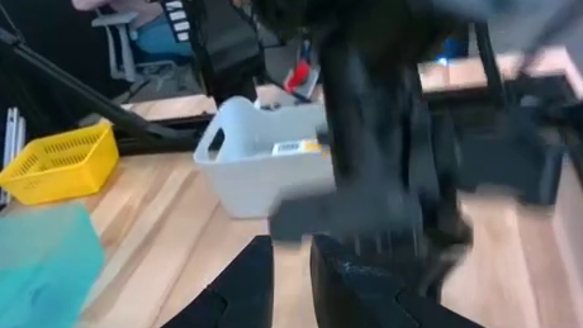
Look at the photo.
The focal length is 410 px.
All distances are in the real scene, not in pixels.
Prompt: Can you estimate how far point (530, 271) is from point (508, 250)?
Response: 0.024 meters.

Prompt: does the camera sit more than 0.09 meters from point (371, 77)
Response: Yes.

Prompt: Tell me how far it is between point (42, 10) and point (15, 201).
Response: 1.644 meters.

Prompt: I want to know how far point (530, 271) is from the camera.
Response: 0.316 meters.

